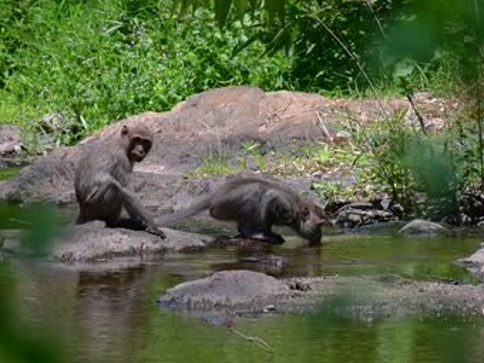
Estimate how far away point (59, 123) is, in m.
30.359
